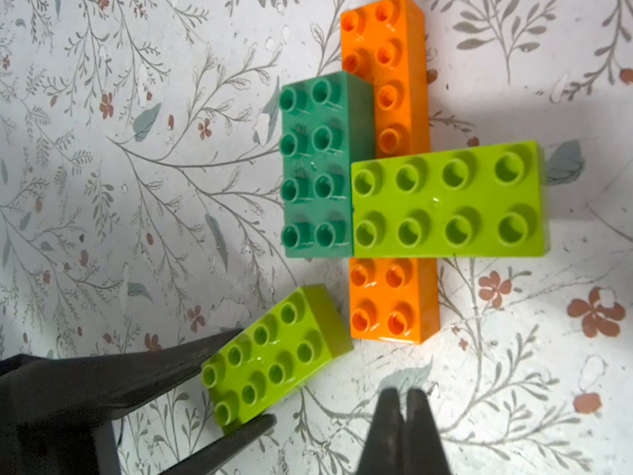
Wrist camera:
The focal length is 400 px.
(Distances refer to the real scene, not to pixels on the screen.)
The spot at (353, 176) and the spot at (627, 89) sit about 9.9 cm from each other.
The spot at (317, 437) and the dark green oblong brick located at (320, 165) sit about 12.8 cm from each other.
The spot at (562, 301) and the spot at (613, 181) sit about 4.4 cm from each other.
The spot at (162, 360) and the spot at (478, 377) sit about 13.2 cm from each other.
